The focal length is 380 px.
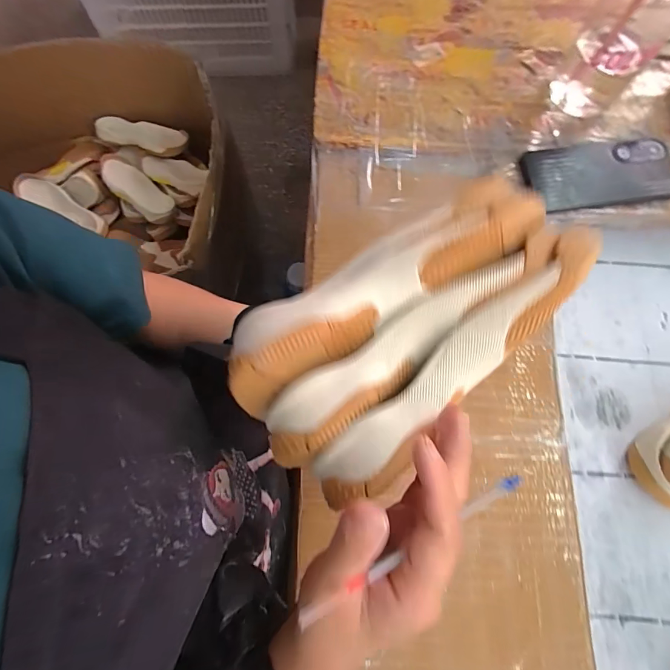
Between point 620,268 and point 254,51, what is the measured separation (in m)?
1.469

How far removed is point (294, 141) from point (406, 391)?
1385 millimetres

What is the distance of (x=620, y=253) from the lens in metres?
0.473

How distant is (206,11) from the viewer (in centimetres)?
126.9

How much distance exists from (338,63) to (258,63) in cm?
116.1

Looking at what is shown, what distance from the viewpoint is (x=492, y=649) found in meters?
0.328

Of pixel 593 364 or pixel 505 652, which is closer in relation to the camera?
pixel 505 652

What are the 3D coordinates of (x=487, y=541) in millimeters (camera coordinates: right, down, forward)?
(141, 191, 353)

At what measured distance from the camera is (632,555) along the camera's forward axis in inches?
14.80

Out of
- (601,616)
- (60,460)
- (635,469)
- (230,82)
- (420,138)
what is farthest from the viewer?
(230,82)

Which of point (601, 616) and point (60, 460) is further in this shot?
point (601, 616)

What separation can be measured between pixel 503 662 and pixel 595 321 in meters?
0.359

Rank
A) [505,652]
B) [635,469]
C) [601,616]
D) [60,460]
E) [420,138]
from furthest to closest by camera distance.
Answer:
[420,138] > [635,469] > [601,616] > [505,652] > [60,460]

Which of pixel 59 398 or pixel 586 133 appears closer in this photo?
pixel 59 398

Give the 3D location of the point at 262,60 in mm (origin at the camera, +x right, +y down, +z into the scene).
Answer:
(-267, -1011, 1408)

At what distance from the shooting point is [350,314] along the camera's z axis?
21.7 centimetres

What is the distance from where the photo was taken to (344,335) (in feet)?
0.708

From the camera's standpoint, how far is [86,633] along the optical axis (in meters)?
0.168

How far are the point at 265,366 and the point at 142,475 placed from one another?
0.088m

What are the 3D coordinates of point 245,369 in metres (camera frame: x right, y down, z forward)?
(-0.049, 0.019, 0.208)

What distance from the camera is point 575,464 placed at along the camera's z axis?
1.318 feet

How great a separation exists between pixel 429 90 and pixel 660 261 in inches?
14.24

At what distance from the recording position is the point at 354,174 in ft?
1.528
